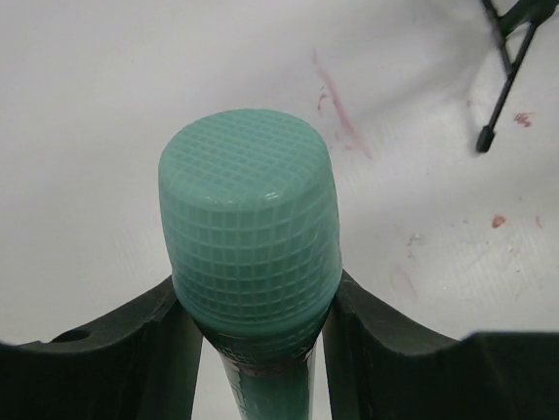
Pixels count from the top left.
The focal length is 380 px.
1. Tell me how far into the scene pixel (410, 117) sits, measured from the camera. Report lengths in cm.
34.1
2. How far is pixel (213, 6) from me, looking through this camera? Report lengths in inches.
14.0
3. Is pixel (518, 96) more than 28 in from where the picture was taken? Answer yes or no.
no
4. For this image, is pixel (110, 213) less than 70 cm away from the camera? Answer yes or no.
yes
